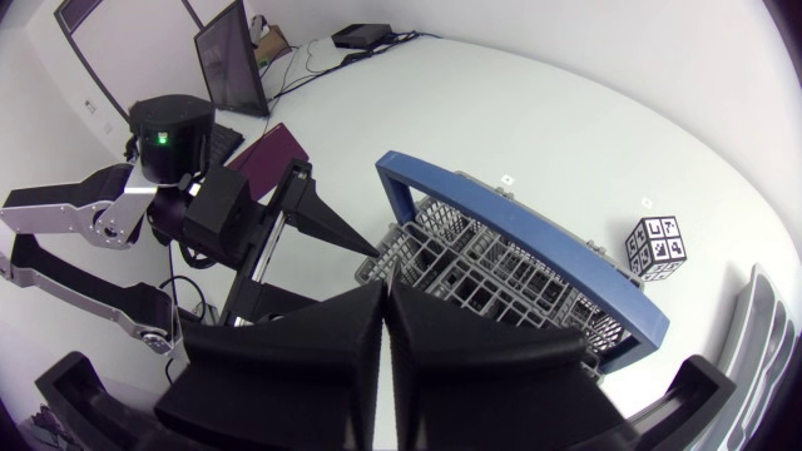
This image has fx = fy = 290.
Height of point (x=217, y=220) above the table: 25 cm
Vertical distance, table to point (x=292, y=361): 30 cm
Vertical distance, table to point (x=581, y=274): 22 cm
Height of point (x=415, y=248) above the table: 11 cm
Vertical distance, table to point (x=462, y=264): 12 cm
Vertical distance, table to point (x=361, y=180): 0 cm
